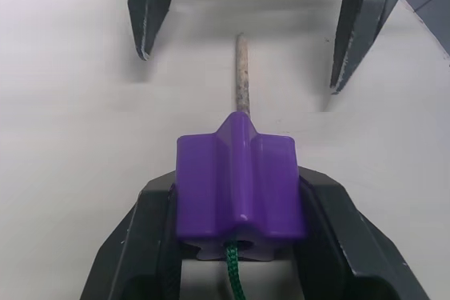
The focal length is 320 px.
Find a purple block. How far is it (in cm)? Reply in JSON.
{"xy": [238, 178], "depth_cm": 7.1}
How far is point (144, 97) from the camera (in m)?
0.121
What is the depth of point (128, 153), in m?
0.106
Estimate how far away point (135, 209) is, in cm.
7.0
